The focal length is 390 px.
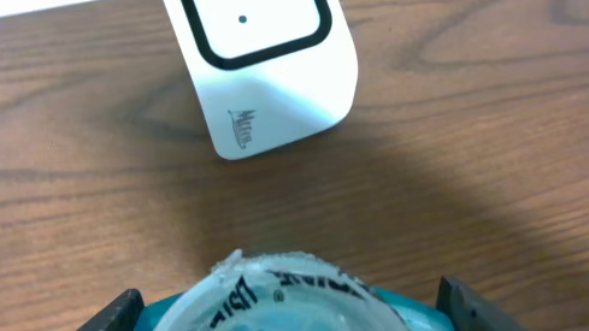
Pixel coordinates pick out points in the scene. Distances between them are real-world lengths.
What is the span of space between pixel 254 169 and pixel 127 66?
4.69 inches

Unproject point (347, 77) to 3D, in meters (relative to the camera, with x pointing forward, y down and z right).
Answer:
(0.221, -0.049, 0.030)

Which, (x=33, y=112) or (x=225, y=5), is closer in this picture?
(x=225, y=5)

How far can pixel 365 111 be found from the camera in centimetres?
27.6

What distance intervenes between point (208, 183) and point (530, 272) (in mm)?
206

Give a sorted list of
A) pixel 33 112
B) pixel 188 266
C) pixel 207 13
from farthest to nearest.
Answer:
pixel 33 112, pixel 188 266, pixel 207 13

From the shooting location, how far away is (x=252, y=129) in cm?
22.5

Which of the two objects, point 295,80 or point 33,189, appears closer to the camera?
point 295,80

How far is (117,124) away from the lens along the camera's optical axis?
0.843ft

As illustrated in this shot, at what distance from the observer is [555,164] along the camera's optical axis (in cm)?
27.1

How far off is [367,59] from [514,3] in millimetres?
142

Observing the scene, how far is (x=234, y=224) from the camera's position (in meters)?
0.237

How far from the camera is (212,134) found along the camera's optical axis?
21.5 cm

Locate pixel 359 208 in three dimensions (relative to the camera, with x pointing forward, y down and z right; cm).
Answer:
(24.7, 2.7, 4.1)

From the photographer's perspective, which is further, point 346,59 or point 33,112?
point 33,112

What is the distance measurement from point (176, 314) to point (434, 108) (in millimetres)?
252

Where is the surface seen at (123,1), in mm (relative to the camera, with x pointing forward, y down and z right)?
(294, -124, -129)

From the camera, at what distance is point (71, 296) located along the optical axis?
214 mm

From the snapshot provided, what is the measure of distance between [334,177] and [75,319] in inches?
6.79

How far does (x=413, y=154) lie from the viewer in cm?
26.6

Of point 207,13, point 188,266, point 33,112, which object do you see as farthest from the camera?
point 33,112

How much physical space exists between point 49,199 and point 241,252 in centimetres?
12.3

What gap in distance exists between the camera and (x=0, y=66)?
26.7cm
